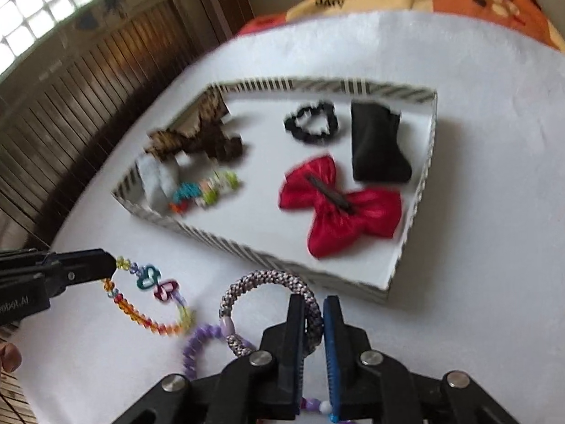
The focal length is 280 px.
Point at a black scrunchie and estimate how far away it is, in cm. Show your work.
Pixel: (325, 108)
Edge pixels: (288, 131), (337, 118)
Apparent size = √((337 - 288)² + (131 - 118)²) = 51 px
Actual size ≈ 5.5 cm
Distance = focal length · actual size / apparent size = 280 · 5.5 / 51 = 30.2 cm
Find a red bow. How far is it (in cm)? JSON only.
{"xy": [371, 212], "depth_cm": 21.2}
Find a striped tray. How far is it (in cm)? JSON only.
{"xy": [247, 224], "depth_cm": 25.1}
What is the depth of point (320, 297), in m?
0.200
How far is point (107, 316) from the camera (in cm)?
23.3
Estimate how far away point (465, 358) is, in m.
0.153
